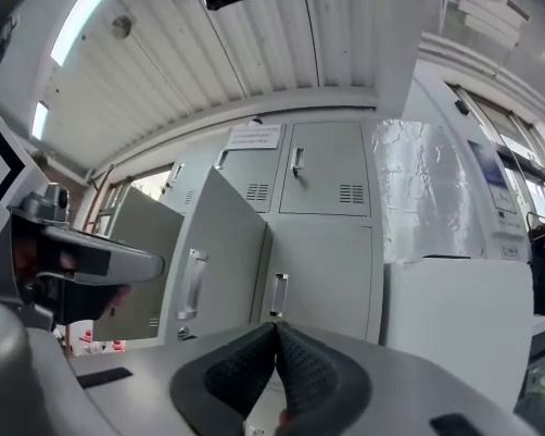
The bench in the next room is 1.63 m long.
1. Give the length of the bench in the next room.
1.63 m
2. How far away does point (173,237) sit from the point where this was shot? Answer in a sentence.
The camera is separated from point (173,237) by 20.0 in.
3. How far is point (173,237) located from the door near (210,260)? Answer in a sentence.
The Euclidean distance from point (173,237) to the door near (210,260) measures 12.8 in.
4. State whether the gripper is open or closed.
The gripper looks closed or nearly closed.
5. Distance of the door near (210,260) from camera < 20 in?
Yes.
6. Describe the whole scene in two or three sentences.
Grey metal lockers with silver handles and vent slots stand in the middle of the view, and some of their doors hang open. A white box-like object and a shiny silver sheet are to the right, with windows beyond them. Dark gripper fingers are at the bottom, and bright strip lights hang from the ridged ceiling at the upper left.
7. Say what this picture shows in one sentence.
A wrist-mounted or gripper camera looks up at a bank of grey metal lockers, some with their doors open, in a room with a ridged white ceiling.
8. Is it point (370,310) or point (401,133) that's closer to the camera? Answer in a sentence.
Of point (401,133) and point (370,310), the one nearer the lens is point (370,310).
